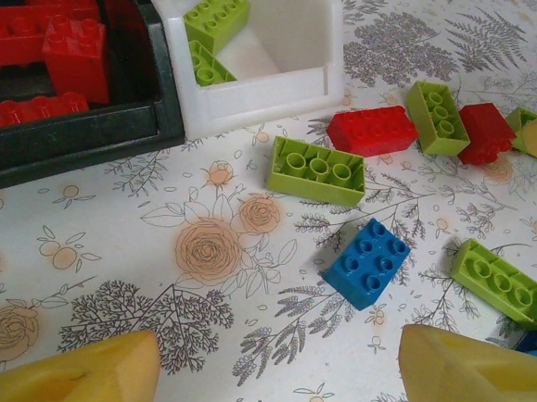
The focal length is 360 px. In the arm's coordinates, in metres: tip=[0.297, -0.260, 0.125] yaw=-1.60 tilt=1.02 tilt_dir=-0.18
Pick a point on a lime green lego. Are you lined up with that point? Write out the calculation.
Lime green lego: pixel (484, 273)
Spot straight below the gripper: (228, 390)
Error right in the image ≈ 0.169 m
Error up in the image ≈ 0.074 m
Image right, in the arm's axes = (cos(yaw), sin(yaw)) = (cos(-1.60), sin(-1.60)) = (-0.029, -1.000)
Image up, in the arm's axes = (-sin(yaw), cos(yaw)) = (1.000, -0.029)
Move = error right * image right + error up * image up = 0.169 * (-0.029, -1.000) + 0.074 * (1.000, -0.029) = (0.069, -0.171) m
Target = tip + move = (0.297, -0.260) + (0.069, -0.171) = (0.366, -0.431) m
Distance to move = sqrt(0.069^2 + (-0.171)^2) = 0.184 m
Lined up (within 0.02 m)? 0.184 >= 0.02, so no
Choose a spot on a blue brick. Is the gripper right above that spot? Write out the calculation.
Blue brick: pixel (363, 271)
Spot straight below the gripper: (228, 390)
Error right in the image ≈ 0.072 m
Error up in the image ≈ 0.063 m
Image right, in the arm's axes = (cos(yaw), sin(yaw)) = (cos(-1.60), sin(-1.60)) = (-0.029, -1.000)
Image up, in the arm's axes = (-sin(yaw), cos(yaw)) = (1.000, -0.029)
Move = error right * image right + error up * image up = 0.072 * (-0.029, -1.000) + 0.063 * (1.000, -0.029) = (0.061, -0.074) m
Target = tip + move = (0.297, -0.260) + (0.061, -0.074) = (0.358, -0.334) m
Distance to move = sqrt(0.061^2 + (-0.074)^2) = 0.096 m
Lined up (within 0.02 m)? 0.096 >= 0.02, so no
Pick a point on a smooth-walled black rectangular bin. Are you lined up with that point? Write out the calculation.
Smooth-walled black rectangular bin: pixel (140, 121)
Spot straight below the gripper: (228, 390)
Error right in the image ≈ -0.063 m
Error up in the image ≈ 0.130 m
Image right, in the arm's axes = (cos(yaw), sin(yaw)) = (cos(-1.60), sin(-1.60)) = (-0.029, -1.000)
Image up, in the arm's axes = (-sin(yaw), cos(yaw)) = (1.000, -0.029)
Move = error right * image right + error up * image up = -0.063 * (-0.029, -1.000) + 0.130 * (1.000, -0.029) = (0.132, 0.059) m
Target = tip + move = (0.297, -0.260) + (0.132, 0.059) = (0.429, -0.201) m
Distance to move = sqrt(0.132^2 + 0.059^2) = 0.145 m
Lined up (within 0.02 m)? 0.145 >= 0.02, so no
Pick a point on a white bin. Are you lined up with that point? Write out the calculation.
White bin: pixel (284, 58)
Spot straight below the gripper: (228, 390)
Error right in the image ≈ 0.027 m
Error up in the image ≈ 0.243 m
Image right, in the arm's axes = (cos(yaw), sin(yaw)) = (cos(-1.60), sin(-1.60)) = (-0.029, -1.000)
Image up, in the arm's axes = (-sin(yaw), cos(yaw)) = (1.000, -0.029)
Move = error right * image right + error up * image up = 0.027 * (-0.029, -1.000) + 0.243 * (1.000, -0.029) = (0.242, -0.034) m
Target = tip + move = (0.297, -0.260) + (0.242, -0.034) = (0.539, -0.294) m
Distance to move = sqrt(0.242^2 + (-0.034)^2) = 0.244 m
Lined up (within 0.02 m)? 0.244 >= 0.02, so no
